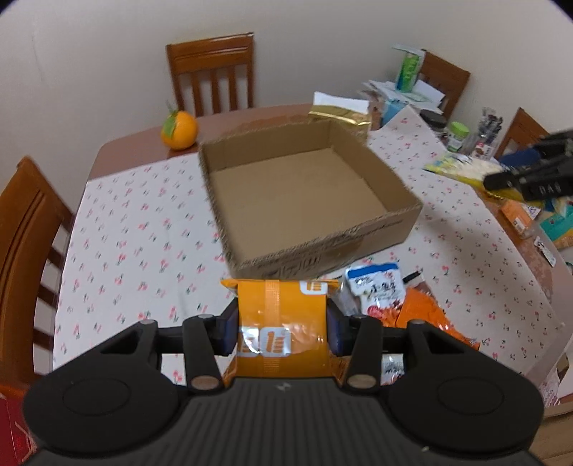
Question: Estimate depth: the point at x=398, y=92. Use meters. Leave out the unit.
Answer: 1.070

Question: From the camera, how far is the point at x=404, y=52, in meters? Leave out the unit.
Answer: 1.134

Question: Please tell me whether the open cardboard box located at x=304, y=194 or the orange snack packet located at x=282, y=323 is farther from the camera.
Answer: open cardboard box

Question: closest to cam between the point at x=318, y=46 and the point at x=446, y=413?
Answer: point at x=446, y=413

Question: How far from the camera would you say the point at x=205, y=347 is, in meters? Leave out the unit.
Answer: 0.078

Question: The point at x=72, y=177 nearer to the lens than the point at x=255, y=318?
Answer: No.

